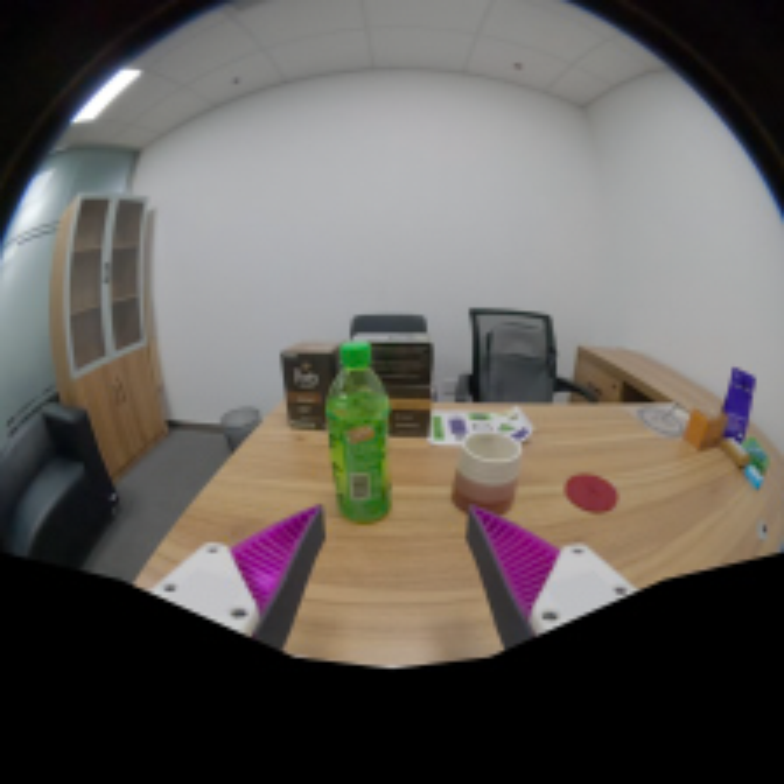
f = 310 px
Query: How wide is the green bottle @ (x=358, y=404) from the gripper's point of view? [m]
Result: Around 0.059 metres, I'd say.
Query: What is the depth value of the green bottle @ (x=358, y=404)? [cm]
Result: Somewhere near 30.3 centimetres.
